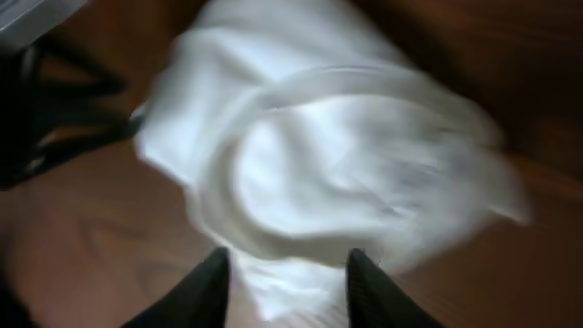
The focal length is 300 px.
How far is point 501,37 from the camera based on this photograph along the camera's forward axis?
17.8 cm

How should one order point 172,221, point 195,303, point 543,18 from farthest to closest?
point 172,221 > point 543,18 > point 195,303

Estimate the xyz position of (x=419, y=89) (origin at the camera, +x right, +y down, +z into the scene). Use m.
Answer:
(0.077, -0.043, 0.174)

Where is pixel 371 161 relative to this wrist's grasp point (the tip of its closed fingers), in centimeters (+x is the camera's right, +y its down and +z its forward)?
(5.1, -3.5, 8.9)

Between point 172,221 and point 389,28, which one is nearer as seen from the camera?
point 389,28

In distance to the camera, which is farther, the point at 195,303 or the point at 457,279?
the point at 457,279

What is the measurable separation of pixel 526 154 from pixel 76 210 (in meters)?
0.413

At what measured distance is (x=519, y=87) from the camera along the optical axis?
0.176 meters

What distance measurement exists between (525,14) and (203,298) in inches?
8.85

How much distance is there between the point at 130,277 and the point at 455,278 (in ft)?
0.972

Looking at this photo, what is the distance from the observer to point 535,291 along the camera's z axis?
0.178 m

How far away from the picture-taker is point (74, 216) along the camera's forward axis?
32.8 centimetres

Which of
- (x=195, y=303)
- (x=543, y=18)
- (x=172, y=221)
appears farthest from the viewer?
(x=172, y=221)

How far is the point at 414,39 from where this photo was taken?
195 millimetres

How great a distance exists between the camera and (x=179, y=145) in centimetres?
19.6

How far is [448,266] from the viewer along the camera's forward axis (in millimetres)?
195

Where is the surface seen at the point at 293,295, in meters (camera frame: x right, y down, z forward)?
(0.004, 0.100, 0.223)

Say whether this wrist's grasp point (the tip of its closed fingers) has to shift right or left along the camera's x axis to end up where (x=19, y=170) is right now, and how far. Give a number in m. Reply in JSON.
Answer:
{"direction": "left", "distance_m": 0.128}

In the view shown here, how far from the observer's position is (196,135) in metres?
0.194

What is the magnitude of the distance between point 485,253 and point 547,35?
135mm

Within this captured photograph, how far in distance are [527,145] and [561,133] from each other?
0.67 inches

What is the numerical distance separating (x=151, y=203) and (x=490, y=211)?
27.9 centimetres

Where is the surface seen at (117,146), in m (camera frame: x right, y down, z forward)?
(-0.173, -0.017, 0.298)

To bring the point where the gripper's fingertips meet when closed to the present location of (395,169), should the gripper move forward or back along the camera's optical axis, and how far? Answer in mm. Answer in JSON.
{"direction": "forward", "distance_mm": 89}

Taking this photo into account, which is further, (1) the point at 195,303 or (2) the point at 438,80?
(2) the point at 438,80

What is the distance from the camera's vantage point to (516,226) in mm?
180

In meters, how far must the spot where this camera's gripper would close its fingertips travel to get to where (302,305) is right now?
0.151
